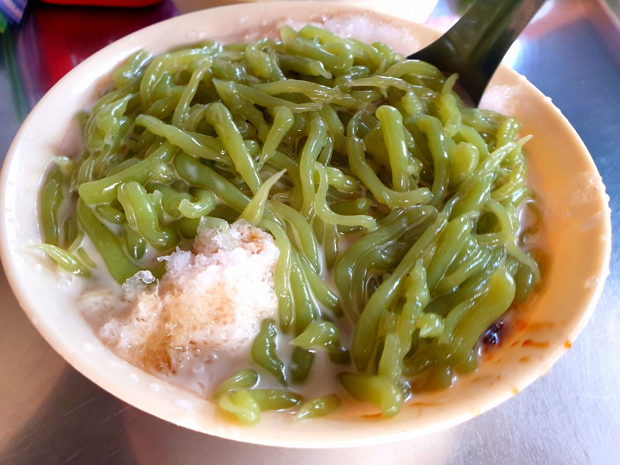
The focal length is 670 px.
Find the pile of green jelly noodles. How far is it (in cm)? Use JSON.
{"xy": [317, 196], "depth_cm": 15.6}
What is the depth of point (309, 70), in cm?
17.7
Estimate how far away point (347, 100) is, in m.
0.173
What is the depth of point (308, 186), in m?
0.159
